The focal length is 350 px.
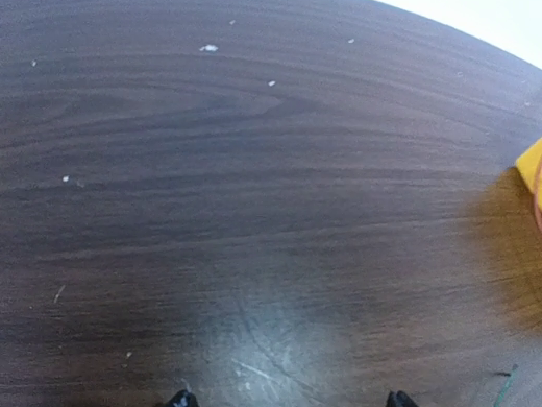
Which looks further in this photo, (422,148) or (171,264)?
(422,148)

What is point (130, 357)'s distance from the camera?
12.0cm

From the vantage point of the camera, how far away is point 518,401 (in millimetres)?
144

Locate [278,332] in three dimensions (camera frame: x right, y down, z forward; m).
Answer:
(0.003, 0.054, 0.141)

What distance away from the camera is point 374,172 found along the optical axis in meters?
0.21

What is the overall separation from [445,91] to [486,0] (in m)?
0.31

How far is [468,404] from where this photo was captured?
13.9cm

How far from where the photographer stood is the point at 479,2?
0.43m

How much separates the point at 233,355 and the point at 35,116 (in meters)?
0.17

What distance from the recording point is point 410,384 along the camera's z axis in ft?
0.46

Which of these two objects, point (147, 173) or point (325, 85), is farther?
point (325, 85)

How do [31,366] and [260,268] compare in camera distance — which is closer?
[31,366]

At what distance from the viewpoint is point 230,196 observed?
0.17 meters

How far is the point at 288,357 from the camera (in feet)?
0.45

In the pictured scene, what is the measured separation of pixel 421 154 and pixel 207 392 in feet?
0.67

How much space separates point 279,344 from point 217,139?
0.11 m

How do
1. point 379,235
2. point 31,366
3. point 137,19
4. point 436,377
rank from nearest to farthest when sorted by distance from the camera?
point 31,366, point 436,377, point 379,235, point 137,19

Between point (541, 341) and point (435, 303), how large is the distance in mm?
98

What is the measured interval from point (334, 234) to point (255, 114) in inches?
3.47

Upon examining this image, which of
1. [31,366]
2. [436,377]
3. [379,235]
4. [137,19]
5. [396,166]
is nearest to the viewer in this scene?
[31,366]

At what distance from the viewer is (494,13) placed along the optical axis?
449 mm

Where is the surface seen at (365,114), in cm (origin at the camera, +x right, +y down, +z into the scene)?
(6.7, -6.4, 24.0)

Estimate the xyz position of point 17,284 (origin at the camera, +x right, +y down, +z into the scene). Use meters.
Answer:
(-0.110, 0.032, 0.121)
